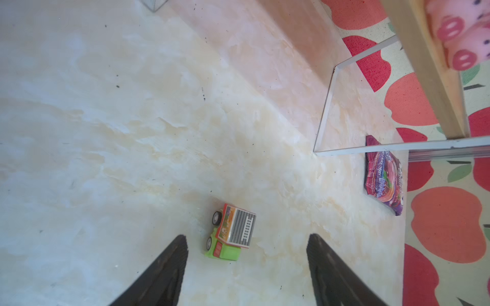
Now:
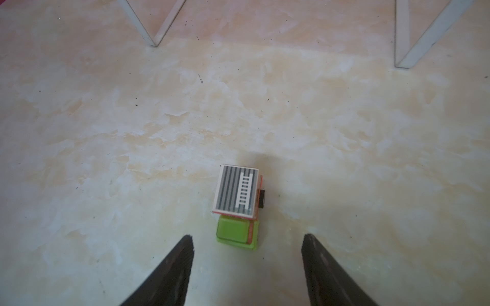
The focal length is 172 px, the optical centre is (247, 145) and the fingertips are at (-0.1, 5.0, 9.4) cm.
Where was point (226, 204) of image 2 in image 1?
[235, 238]
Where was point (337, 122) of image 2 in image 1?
[284, 176]
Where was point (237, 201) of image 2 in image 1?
[242, 236]
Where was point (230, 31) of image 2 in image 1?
[236, 56]
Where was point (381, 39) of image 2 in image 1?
[313, 130]
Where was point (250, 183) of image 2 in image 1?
[251, 224]
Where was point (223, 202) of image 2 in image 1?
[234, 236]
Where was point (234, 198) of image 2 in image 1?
[241, 234]
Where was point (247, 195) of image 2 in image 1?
[248, 232]
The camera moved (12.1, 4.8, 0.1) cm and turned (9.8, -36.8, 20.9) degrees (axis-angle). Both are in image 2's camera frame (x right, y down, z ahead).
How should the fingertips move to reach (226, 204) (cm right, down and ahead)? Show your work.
Same point in image 1: (235, 238)
Lens distortion: small
Corrected for the turn = (235, 238) rotated by (-9.8, 36.8, -20.9) degrees = (426, 288)
Shift in x = 426 - 226 = 200 px
Pixels from centre = 426 - 247 = 179 px
Depth = (focal length * move right - pixels from centre * move ahead) / shift = (172 * 12.1 - 179 * 0.1) / 200 = (2081.2 - 17.9) / 200 = 2063.3 / 200 = 10.3 cm
Right of the camera ~ -1.3 cm
Down from the camera ~ 3.3 cm
From the fingertips = (right, down, depth) - fingertips = (-1.3, 3.3, 10.3) - (-0.1, 5.0, 9.4) = (-1.2, -1.7, 0.9) cm
Between the fingers? no
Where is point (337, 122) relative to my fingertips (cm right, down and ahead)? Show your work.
Same point in image 1: (284, 176)
Lens distortion: small
Corrected for the turn = (284, 176) rotated by (-9.8, 36.8, -20.9) degrees = (474, 180)
Shift in x = 474 - 337 = 137 px
Pixels from centre = 474 - 247 = 227 px
Depth = (focal length * move right - pixels from centre * move ahead) / shift = (172 * 12.1 - 227 * 0.1) / 137 = (2081.2 - 22.7) / 137 = 2058.5 / 137 = 15.0 cm
Right of the camera = (x - centre x) * depth / focal length = (337 - 247) * 15.0 / 172 = 7.8 cm
Down from the camera = (y - centre y) * depth / focal length = (122 - 145) * 15.0 / 172 = -2.0 cm
From the fingertips = (right, down, depth) - fingertips = (7.8, -2.0, 15.0) - (-0.1, 5.0, 9.4) = (7.9, -7.0, 5.6) cm
Between the fingers? no
